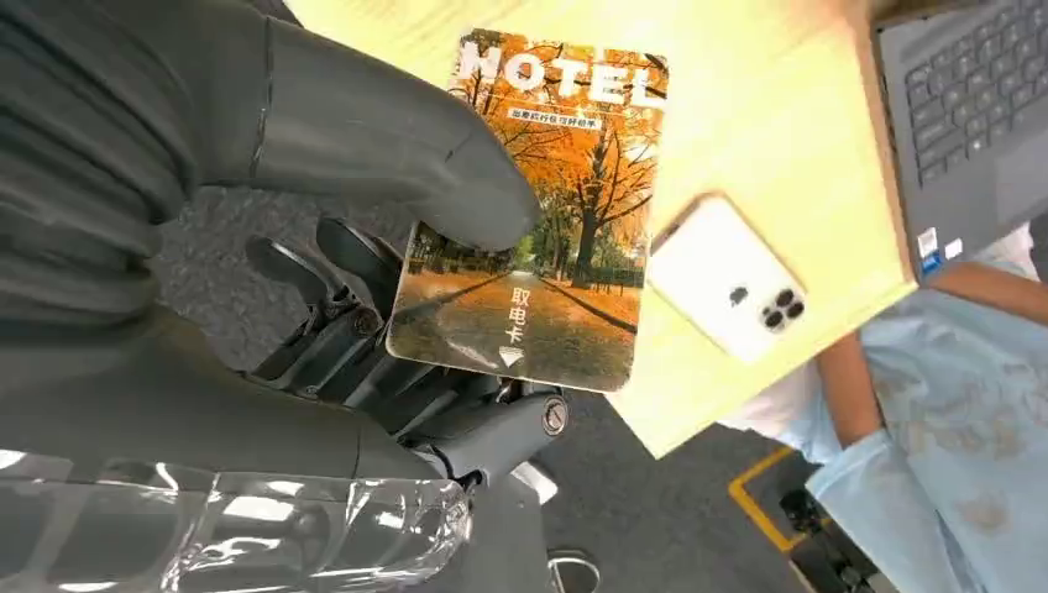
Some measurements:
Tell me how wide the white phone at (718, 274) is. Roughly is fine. Around 8 cm across.
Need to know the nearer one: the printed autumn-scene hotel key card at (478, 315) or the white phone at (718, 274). Looks like the printed autumn-scene hotel key card.
